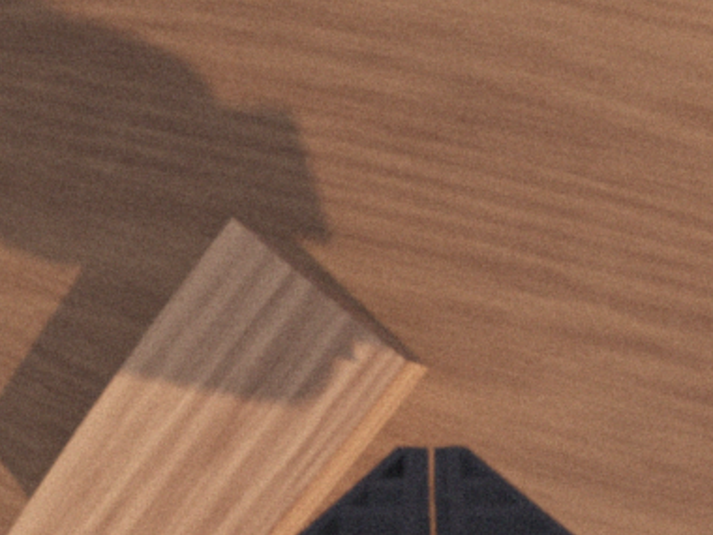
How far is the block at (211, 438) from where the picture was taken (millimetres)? 141 millimetres
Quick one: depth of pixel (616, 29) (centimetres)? 16.4 centimetres
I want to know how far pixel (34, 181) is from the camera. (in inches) 7.8 inches
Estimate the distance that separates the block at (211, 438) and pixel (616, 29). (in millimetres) 136 millimetres
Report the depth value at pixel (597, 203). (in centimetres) 15.7 centimetres
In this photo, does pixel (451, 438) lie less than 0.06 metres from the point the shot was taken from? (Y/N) N
